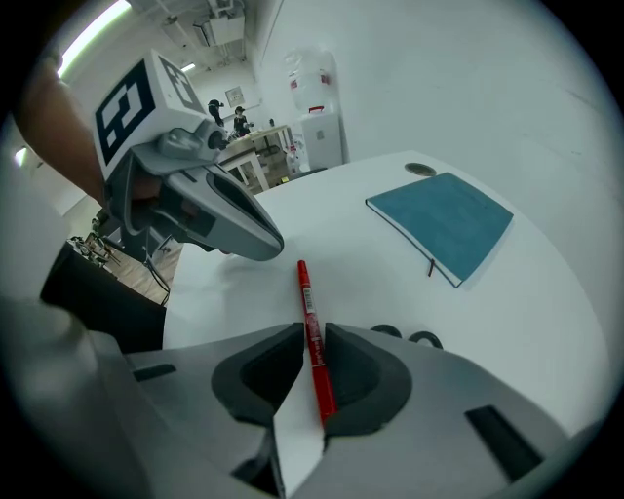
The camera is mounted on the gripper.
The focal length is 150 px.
In the real scene, the red pen at (305, 292) and the teal notebook at (444, 223) are separated by 6.9 inches, point to point.
The estimated depth of the spot at pixel (223, 211) from the camera is 3.7 inches.
The estimated depth of the teal notebook at (444, 223) from the camera is 5.4 inches.
